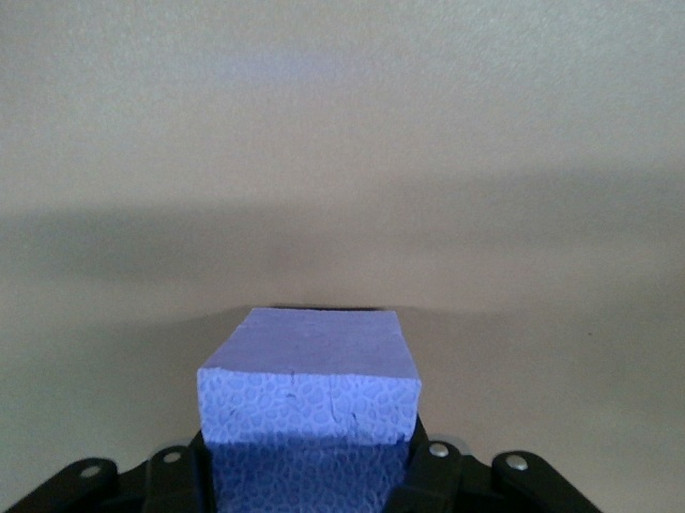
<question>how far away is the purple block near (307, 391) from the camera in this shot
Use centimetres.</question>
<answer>11.3 centimetres</answer>
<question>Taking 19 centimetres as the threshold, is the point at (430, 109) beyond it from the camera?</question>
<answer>nope</answer>
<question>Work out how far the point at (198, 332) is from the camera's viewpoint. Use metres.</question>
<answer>0.189 metres</answer>
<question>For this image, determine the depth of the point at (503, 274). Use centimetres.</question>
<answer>17.7 centimetres</answer>
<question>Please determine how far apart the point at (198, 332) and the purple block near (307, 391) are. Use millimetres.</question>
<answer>95 millimetres</answer>
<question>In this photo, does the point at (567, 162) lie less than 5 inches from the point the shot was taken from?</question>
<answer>nope</answer>
